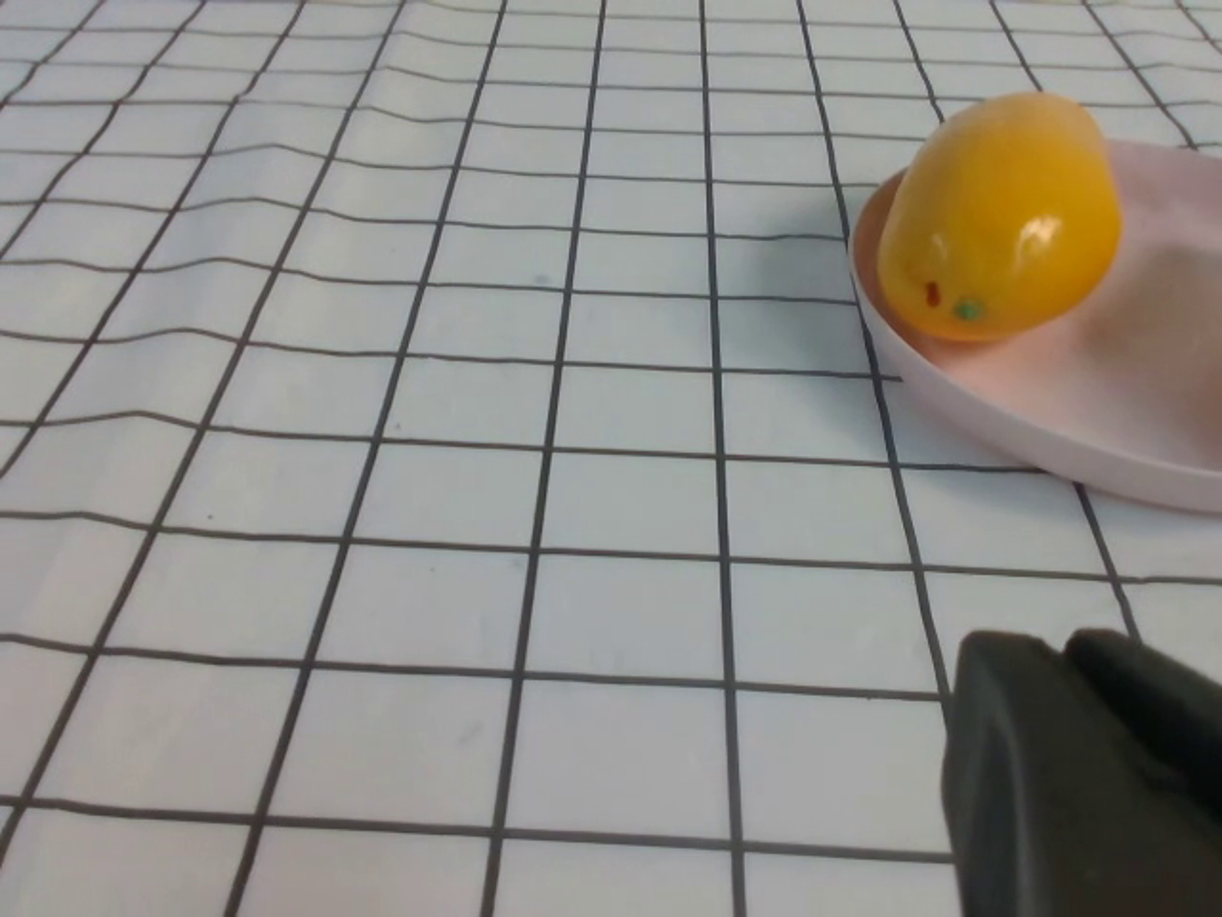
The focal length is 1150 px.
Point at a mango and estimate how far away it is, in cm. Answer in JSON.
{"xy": [999, 218], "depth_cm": 30.3}
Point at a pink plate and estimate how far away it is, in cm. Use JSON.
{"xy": [1127, 409], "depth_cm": 32.4}
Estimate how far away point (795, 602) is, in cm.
27.3
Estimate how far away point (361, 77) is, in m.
0.48
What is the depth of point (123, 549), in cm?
28.3
